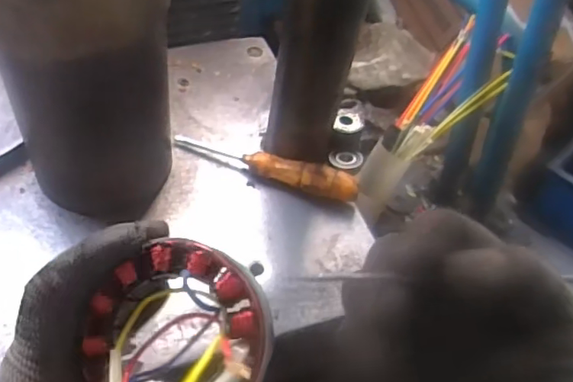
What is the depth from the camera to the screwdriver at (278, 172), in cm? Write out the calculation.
Edge pixels: (173, 142), (357, 188)
True span across the line of sight: about 18.8 cm
Span in pixels = sqrt((357 - 173)^2 + (188 - 142)^2) = 190 px
Focal length: about 550 px
Depth = focal length * true span / span in pixels = 550 * 18.8 / 190 = 54.4 cm
